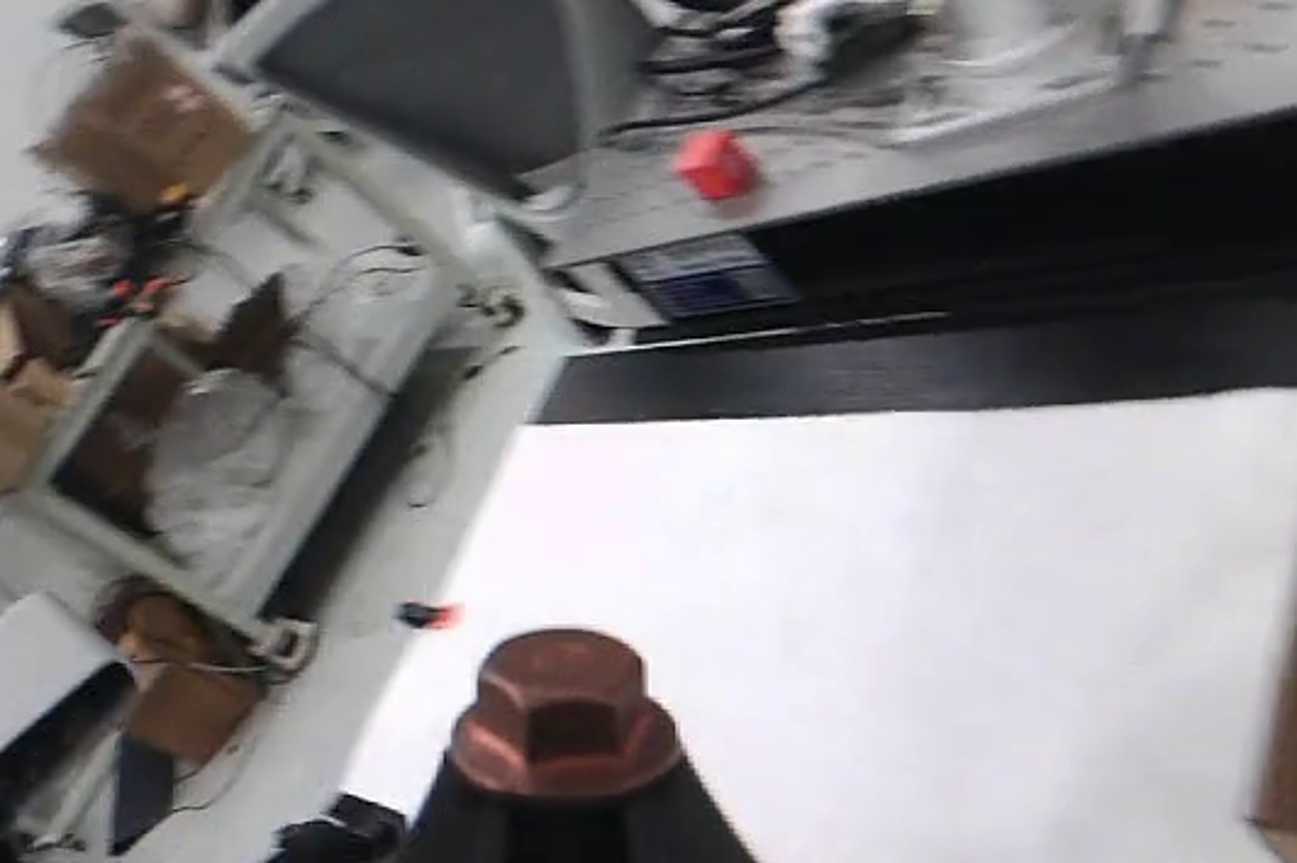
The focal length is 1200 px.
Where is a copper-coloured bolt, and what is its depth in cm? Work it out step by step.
Location: (561, 722)
Opposite edges: (566, 630), (566, 798)
Size in the image = 798 - 630 = 168 px
Physical size: about 1.4 cm
Depth = focal length * physical size / size in the image = 1200 * 1.4 / 168 = 10.0 cm
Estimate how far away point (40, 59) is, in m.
3.14
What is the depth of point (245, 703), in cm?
230.0
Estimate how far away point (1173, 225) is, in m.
0.49
